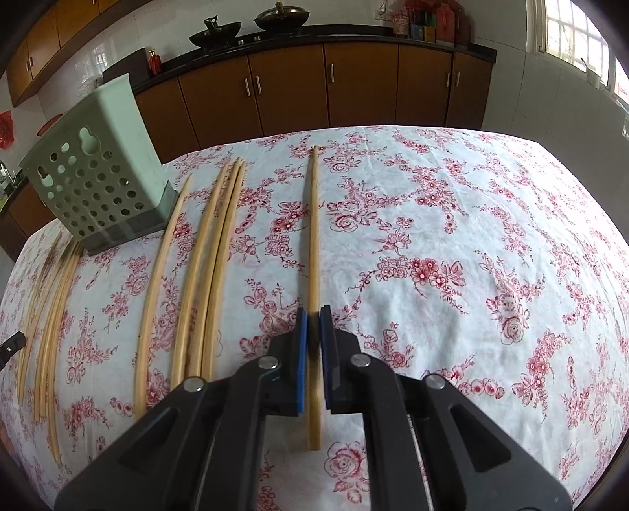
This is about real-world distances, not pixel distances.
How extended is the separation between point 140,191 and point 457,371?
0.254m

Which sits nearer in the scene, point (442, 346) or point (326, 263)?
point (442, 346)

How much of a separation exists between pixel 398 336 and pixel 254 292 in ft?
0.285

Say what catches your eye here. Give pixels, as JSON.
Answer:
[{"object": "perforated pale-green plastic utensil holder", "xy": [98, 173]}]

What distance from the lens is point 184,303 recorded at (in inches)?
5.30

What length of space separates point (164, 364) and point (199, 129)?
4.400 feet

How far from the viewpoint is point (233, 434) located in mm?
48

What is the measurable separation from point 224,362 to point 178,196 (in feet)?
0.589

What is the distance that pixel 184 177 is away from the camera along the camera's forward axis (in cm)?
24.2

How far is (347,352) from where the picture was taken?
0.291 feet

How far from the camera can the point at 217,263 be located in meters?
0.154

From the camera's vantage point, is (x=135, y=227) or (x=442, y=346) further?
(x=135, y=227)

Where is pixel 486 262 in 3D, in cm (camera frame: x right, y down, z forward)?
(12.3, 0.4, 14.0)

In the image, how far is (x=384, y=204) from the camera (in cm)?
18.4

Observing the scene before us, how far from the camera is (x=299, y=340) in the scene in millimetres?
93

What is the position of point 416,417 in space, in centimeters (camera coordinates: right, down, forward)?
(3.5, 5.4, 6.3)

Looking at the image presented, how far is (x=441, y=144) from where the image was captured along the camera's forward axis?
25.5cm
